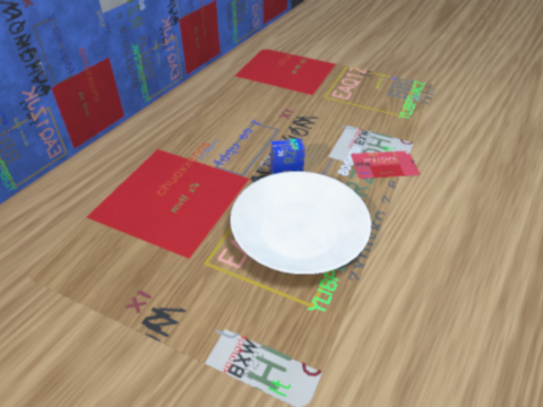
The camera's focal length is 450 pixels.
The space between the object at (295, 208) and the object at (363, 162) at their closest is 5.2 centimeters.
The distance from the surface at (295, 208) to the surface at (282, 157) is 6.8 centimeters.
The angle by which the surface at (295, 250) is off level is 0 degrees.
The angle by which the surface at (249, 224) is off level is 31 degrees.
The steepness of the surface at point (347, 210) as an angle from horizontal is 33 degrees.
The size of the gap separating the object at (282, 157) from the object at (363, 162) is 7.5 centimeters.
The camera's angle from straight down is 45 degrees.
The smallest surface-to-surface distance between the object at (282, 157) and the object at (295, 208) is 0.9 centimeters.
